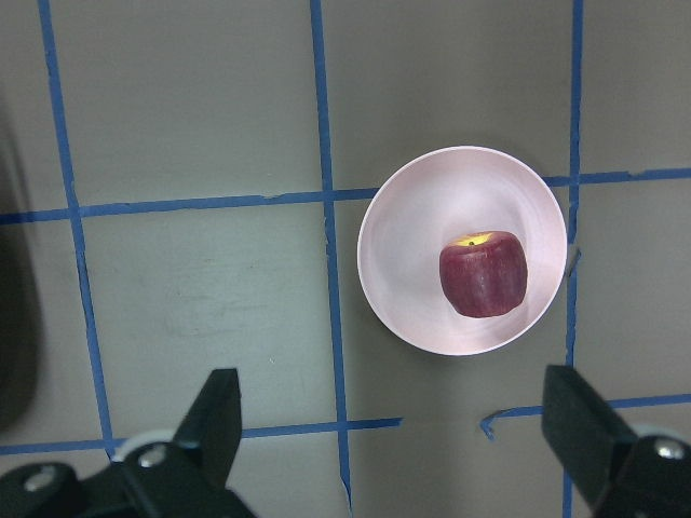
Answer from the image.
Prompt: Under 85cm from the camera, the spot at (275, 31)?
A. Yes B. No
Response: A.

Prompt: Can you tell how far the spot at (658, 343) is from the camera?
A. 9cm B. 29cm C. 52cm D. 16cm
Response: C.

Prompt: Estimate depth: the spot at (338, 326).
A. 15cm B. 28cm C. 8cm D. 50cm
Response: D.

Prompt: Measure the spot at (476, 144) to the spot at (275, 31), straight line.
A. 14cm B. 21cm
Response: B.

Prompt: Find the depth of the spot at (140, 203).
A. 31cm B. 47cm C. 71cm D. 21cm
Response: B.

